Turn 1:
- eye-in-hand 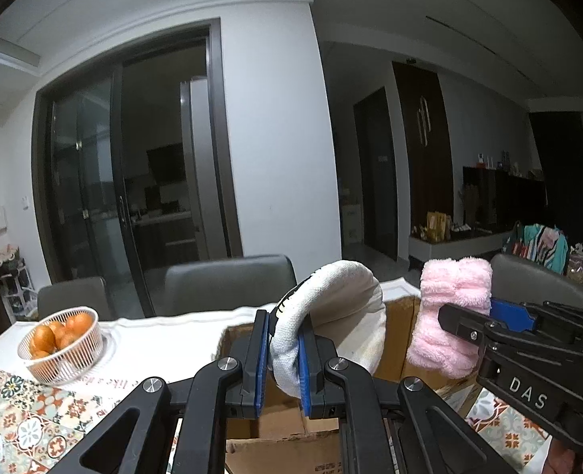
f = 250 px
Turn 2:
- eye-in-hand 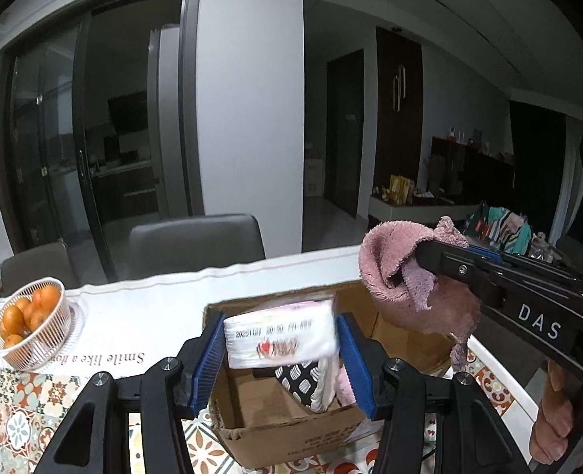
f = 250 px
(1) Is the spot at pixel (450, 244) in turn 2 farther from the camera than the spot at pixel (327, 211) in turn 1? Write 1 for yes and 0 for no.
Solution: 0
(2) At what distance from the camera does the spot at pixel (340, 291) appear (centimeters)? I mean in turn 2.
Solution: 28
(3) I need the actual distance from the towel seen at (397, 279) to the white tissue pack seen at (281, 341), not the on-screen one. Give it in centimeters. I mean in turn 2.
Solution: 9
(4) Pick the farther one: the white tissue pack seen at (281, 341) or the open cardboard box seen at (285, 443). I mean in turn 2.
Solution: open cardboard box
